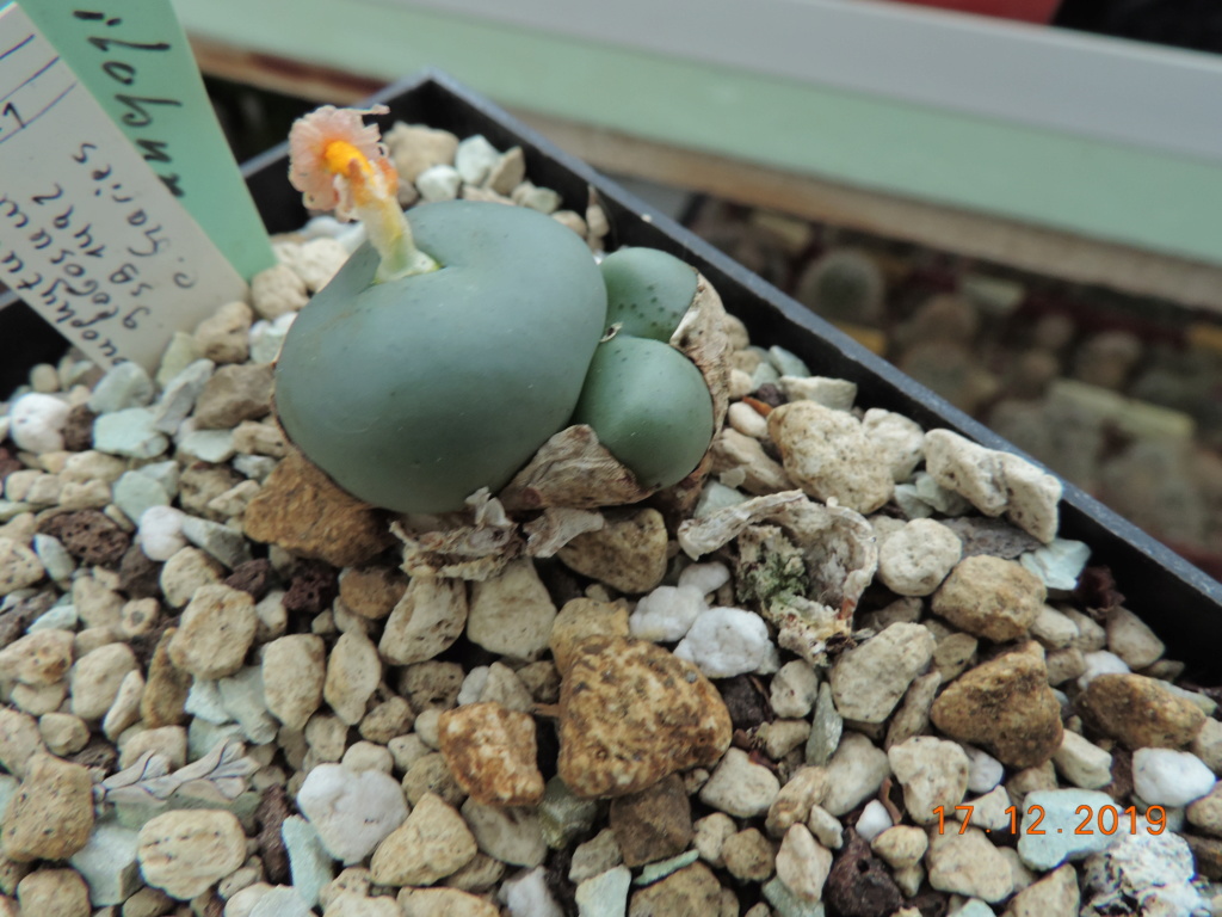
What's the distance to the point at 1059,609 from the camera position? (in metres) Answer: approx. 0.111 meters
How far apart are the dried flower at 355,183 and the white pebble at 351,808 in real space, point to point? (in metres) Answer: approx. 0.056 meters
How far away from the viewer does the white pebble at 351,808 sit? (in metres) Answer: approx. 0.098 meters
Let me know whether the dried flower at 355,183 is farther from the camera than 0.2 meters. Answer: no
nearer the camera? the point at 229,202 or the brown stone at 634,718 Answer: the brown stone at 634,718
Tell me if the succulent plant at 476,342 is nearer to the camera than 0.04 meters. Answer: no
